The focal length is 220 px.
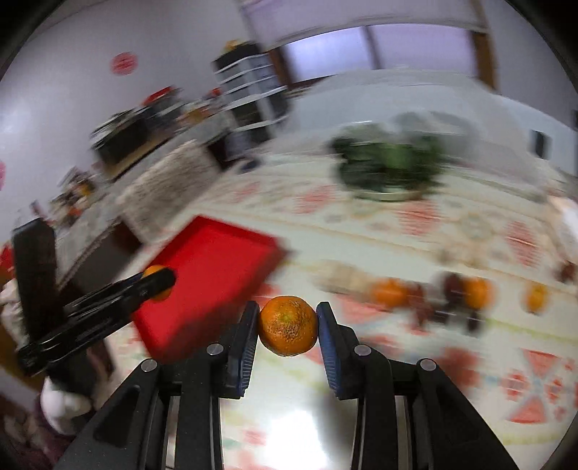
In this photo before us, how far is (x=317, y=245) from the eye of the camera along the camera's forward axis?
30.6cm

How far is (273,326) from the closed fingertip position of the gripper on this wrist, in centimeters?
3.0

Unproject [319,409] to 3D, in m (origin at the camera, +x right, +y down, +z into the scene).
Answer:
(0.031, 0.145, 0.162)

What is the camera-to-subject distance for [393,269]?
0.783ft

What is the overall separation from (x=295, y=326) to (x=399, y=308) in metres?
0.157

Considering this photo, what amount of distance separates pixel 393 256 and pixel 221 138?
5.289 ft

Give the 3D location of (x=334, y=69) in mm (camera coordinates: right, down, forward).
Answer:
(341, -1252, 1145)

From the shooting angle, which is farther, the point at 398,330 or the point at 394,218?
the point at 394,218

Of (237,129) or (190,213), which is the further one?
(237,129)

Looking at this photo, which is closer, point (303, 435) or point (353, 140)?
point (303, 435)

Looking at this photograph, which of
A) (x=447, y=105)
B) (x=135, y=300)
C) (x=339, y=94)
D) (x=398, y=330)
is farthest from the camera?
(x=339, y=94)

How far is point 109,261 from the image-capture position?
52.08 inches

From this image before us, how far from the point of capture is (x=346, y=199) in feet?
1.171

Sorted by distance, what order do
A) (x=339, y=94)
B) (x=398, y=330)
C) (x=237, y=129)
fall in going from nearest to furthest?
1. (x=398, y=330)
2. (x=339, y=94)
3. (x=237, y=129)

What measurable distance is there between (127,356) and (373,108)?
69.7 cm

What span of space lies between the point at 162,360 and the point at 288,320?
0.809 ft

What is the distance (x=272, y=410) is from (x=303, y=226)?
0.259 m

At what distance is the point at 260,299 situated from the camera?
0.894ft

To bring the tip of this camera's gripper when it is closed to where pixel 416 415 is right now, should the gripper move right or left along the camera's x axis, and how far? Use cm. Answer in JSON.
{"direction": "right", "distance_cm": 4.0}

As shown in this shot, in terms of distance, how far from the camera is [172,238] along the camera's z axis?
394 millimetres

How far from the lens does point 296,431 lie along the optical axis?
0.496 ft

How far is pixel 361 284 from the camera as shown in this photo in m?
0.212

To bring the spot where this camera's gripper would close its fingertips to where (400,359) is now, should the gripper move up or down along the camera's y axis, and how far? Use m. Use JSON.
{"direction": "down", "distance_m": 0.066}

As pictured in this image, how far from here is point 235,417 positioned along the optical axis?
6.86 inches

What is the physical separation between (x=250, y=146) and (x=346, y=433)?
1.772 metres

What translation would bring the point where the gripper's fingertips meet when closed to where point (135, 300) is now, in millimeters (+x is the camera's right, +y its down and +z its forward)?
(-122, 5, 17)

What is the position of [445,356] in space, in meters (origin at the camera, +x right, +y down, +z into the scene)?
(0.151, 0.101, 0.151)
